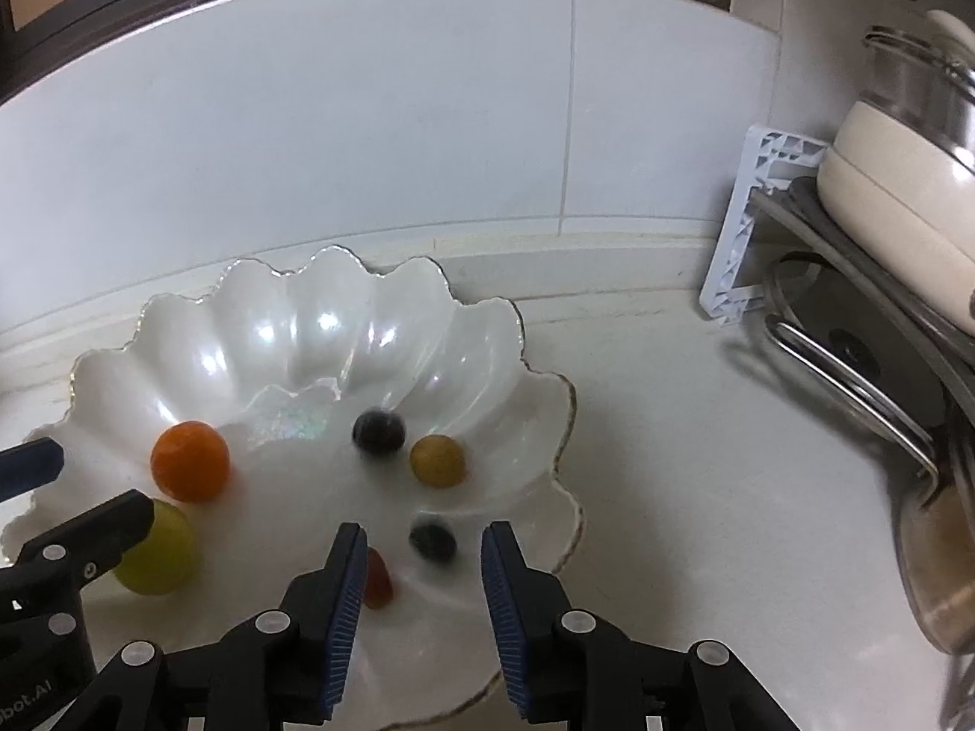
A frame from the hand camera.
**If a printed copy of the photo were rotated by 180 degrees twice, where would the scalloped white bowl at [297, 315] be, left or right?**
left

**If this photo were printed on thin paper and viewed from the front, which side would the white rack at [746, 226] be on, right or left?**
right

